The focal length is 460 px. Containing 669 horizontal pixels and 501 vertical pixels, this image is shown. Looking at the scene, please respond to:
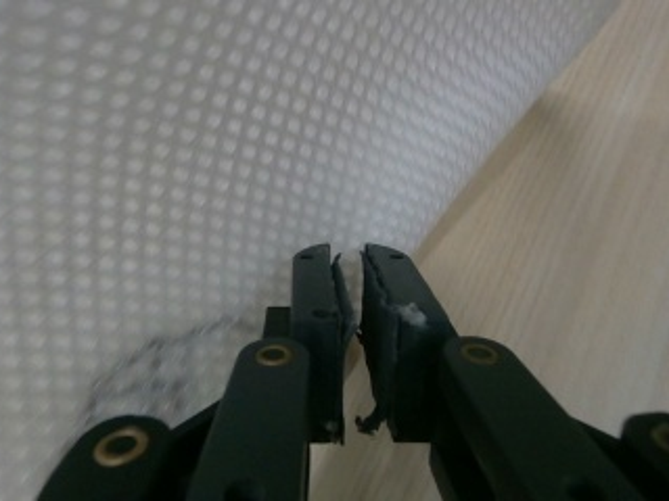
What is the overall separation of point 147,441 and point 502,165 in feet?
0.386

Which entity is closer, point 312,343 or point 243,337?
point 312,343

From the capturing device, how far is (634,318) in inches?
4.62

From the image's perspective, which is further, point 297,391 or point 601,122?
point 601,122

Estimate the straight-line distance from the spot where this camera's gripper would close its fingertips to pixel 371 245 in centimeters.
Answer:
1.6

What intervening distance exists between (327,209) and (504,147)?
0.214 feet

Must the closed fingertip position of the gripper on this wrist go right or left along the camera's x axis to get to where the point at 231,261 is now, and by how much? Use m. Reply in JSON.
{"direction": "left", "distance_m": 0.025}

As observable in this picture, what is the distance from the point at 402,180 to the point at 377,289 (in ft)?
0.110

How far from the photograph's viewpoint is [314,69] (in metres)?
0.088

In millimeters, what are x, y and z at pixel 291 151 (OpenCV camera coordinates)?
(-9, -20, 92)

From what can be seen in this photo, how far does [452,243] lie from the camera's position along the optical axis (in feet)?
0.413

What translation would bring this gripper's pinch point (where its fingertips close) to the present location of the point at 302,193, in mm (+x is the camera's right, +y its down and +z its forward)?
(-11, -20, -18)

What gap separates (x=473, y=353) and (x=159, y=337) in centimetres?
5.9

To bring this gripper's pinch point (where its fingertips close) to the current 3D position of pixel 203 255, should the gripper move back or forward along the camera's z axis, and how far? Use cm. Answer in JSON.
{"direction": "back", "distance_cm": 2.5}

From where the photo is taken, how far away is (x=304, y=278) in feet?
0.287

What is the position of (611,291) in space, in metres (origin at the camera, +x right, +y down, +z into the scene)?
(0.072, 0.011, 0.121)

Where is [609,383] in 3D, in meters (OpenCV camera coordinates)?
(0.066, 0.032, 0.111)

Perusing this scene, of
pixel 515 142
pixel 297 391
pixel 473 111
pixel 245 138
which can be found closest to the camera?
pixel 297 391

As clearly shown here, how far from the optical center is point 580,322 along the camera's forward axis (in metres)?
0.118

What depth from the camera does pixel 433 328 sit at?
7.3 centimetres

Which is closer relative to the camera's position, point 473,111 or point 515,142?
point 473,111

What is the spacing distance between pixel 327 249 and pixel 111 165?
1.80 inches

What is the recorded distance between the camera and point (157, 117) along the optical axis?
0.076 m

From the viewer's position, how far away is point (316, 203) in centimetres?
9.8

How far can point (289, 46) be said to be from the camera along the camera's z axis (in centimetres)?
8.3

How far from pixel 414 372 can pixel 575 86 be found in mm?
123

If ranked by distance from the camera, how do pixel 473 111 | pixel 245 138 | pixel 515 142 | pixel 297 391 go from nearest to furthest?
pixel 297 391
pixel 245 138
pixel 473 111
pixel 515 142
